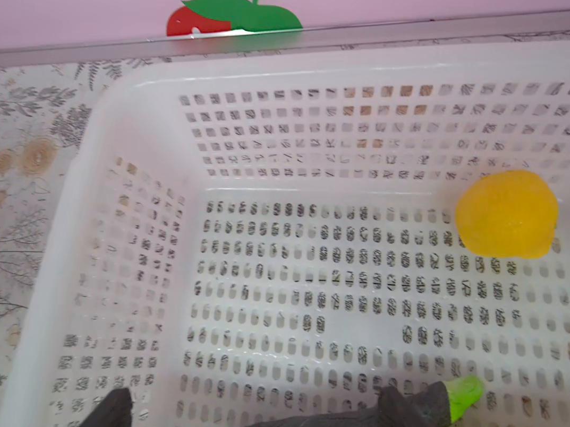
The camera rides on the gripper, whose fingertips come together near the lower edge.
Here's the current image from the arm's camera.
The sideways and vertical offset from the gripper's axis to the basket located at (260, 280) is 0.008 m to the right and 0.082 m down.
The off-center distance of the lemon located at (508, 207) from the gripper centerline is 0.150 m to the right.
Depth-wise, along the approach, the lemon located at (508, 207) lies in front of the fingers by 0.120 m.
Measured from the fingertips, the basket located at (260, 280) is 0.178 m away.
